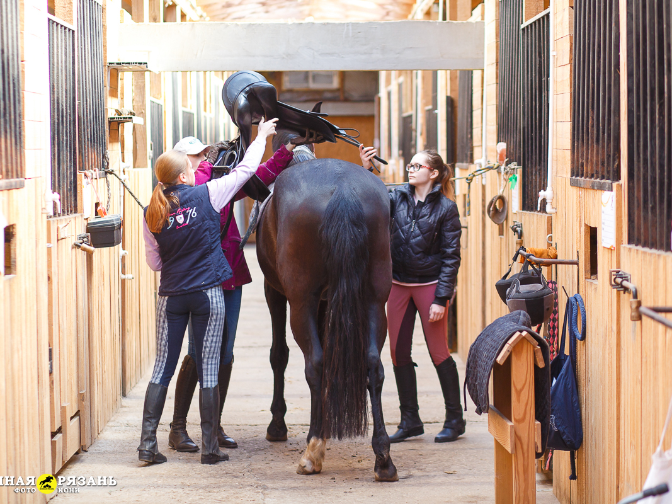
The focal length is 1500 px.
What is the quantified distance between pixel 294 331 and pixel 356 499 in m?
0.95

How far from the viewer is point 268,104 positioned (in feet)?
27.0

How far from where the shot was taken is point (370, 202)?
22.8ft

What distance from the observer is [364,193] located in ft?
22.9

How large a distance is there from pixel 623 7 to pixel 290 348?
9474 mm

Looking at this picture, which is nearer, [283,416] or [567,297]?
[567,297]

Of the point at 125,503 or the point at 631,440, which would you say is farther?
the point at 125,503

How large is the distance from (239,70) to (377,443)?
147 inches

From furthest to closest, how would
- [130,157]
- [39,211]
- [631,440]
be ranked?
[130,157] → [39,211] → [631,440]

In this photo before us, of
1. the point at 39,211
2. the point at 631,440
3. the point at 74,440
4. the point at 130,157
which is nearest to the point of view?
the point at 631,440

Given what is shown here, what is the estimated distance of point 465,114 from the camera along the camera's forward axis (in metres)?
12.5

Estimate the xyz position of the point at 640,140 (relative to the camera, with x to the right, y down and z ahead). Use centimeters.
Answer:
(97, -36, 479)

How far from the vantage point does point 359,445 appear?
8.23 m

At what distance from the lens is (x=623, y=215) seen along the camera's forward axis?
5.05 metres

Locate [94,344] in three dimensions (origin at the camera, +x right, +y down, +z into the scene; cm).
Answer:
(-133, 51, 822)

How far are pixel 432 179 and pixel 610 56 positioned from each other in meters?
2.80

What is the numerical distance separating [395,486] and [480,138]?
4891mm

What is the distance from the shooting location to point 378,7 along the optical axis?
68.1 ft

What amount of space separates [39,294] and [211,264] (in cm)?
108

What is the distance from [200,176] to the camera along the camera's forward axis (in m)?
8.08

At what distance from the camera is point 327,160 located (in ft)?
24.3

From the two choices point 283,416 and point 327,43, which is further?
point 327,43

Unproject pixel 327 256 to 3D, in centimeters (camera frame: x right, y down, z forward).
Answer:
(-4, 2, 672)
